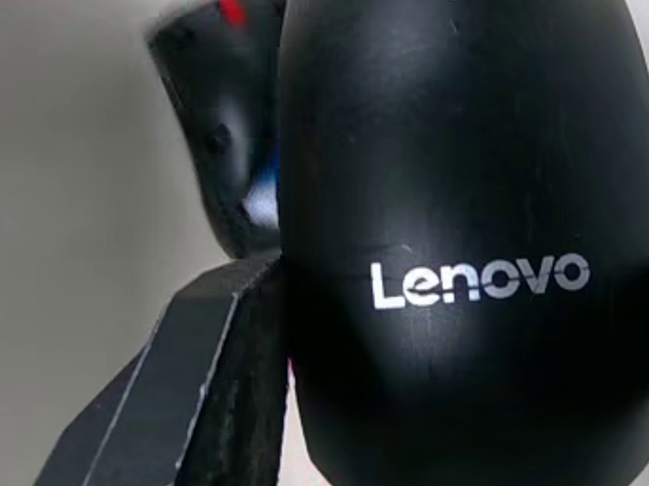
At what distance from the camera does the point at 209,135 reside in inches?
9.05

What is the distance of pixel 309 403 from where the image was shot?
0.10m

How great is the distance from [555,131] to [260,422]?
0.161 ft

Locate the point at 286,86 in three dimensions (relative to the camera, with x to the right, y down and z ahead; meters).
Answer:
(-0.005, -0.023, 0.108)

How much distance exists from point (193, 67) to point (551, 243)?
0.570 feet

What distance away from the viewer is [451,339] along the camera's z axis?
0.09 meters

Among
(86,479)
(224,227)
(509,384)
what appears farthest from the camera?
(224,227)

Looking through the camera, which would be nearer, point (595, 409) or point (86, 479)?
point (86, 479)

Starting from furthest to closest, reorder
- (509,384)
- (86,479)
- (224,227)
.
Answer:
(224,227), (509,384), (86,479)

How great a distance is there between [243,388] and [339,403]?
2.0 centimetres

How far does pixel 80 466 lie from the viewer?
0.200 feet

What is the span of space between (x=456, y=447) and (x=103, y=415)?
4.1 centimetres

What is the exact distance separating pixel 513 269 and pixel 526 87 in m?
0.02

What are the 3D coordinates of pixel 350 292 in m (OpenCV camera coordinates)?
(0.003, 0.006, 0.090)

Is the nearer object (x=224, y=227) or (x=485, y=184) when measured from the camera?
(x=485, y=184)

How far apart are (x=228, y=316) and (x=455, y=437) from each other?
3.1 cm

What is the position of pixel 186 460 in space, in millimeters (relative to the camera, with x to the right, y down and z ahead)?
(-11, 17, 60)

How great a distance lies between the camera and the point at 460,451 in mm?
86

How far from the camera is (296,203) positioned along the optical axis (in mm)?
100

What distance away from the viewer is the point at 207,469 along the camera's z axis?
6.3 centimetres

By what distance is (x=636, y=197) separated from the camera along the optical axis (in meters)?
0.09

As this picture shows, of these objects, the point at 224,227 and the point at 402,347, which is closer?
the point at 402,347

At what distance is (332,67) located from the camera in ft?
0.33
